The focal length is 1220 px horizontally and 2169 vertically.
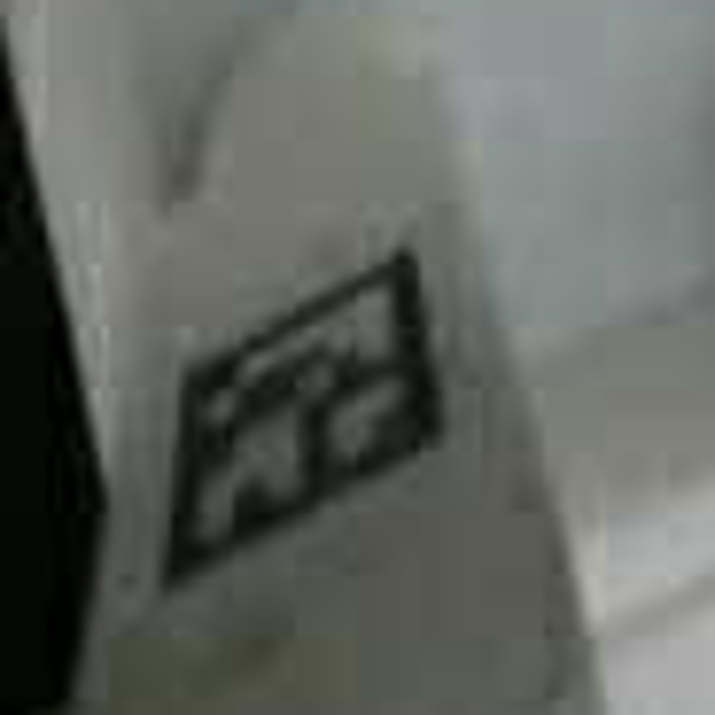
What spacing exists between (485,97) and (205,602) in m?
0.07

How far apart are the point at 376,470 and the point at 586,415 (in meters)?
0.07

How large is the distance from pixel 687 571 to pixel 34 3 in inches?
3.02

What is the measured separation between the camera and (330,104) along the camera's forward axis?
138mm

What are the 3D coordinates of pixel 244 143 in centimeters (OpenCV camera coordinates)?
(-1.3, -1.4, 13.8)

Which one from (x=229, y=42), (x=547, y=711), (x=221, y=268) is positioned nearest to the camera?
(x=547, y=711)

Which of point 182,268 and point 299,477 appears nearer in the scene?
point 299,477

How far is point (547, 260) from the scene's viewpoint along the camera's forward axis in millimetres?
153

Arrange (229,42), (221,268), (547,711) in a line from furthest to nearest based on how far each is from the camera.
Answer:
1. (229,42)
2. (221,268)
3. (547,711)

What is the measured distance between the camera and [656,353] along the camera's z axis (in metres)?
0.15

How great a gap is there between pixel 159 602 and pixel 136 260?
0.04 m

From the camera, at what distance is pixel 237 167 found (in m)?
0.13

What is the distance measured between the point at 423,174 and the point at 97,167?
34 millimetres

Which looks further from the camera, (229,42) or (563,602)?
(229,42)

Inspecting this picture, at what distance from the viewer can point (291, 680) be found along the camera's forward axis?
3.10 inches

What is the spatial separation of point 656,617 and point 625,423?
0.01m

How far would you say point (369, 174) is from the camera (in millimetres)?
116

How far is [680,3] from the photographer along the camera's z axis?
146mm

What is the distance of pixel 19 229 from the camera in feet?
0.49

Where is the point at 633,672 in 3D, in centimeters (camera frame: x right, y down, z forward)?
(3.1, 2.0, 13.8)

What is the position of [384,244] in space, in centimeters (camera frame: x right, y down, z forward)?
(0.2, -0.6, 10.7)

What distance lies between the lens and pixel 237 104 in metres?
0.14

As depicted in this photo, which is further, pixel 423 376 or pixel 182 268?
pixel 182 268
